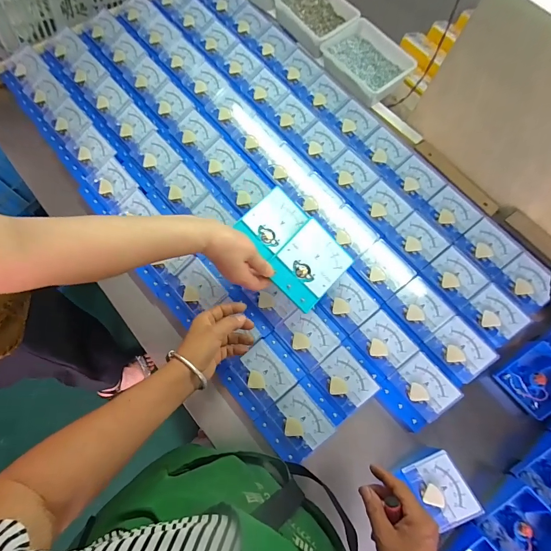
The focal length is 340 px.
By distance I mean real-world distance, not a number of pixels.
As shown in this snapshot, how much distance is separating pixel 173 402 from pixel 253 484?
129 mm

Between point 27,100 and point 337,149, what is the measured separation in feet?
2.13

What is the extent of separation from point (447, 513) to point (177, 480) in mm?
387

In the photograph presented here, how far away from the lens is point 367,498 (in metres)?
0.39

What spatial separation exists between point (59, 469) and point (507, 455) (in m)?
0.63

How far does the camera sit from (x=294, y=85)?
2.519 feet

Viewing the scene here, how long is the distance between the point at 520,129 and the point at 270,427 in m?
0.63

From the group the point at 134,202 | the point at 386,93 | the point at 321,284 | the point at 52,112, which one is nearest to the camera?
the point at 321,284

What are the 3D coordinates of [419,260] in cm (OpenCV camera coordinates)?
(25.9, -2.3, 64.0)

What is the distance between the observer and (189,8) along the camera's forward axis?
826 millimetres

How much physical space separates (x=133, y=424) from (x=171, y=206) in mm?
416

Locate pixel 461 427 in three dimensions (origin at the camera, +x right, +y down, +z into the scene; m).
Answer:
(0.300, 0.249, 0.549)

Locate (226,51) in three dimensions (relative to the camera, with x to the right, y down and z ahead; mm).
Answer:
(-112, -492, 787)

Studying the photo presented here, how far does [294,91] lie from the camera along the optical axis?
0.76 m

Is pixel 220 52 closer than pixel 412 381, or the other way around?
pixel 412 381

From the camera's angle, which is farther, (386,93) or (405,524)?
(386,93)

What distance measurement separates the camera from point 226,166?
2.198 ft

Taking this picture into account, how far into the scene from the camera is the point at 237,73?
0.77m

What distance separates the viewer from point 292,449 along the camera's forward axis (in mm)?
491

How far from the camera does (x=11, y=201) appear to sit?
3.439ft

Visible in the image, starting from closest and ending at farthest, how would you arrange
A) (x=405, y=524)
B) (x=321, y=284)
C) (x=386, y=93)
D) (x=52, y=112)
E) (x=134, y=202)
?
(x=405, y=524), (x=321, y=284), (x=134, y=202), (x=52, y=112), (x=386, y=93)

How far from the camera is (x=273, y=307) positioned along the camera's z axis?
1.876 ft

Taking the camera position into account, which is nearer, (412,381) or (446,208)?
(412,381)
